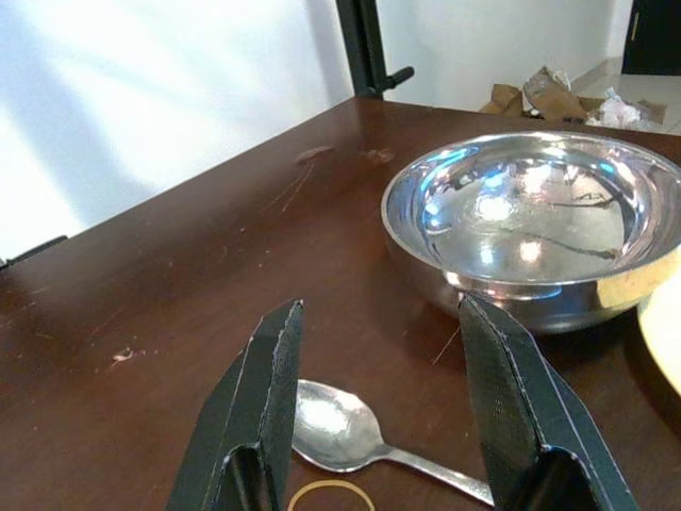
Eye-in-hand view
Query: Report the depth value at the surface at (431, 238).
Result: 0.283 meters.
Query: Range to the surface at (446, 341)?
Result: 0.264 meters.
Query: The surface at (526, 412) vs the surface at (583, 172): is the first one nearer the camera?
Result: Yes.
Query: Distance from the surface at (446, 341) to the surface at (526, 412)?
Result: 0.197 meters.
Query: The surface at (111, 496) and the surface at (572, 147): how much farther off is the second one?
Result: 0.053 meters.
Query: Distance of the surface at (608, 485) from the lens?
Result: 0.062 meters.
